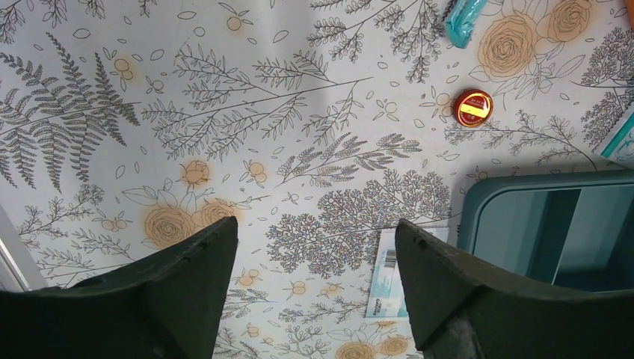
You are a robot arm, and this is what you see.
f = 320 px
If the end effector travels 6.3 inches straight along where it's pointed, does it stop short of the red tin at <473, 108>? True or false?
False.
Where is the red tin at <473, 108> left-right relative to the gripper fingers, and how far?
Right 4.3 inches.
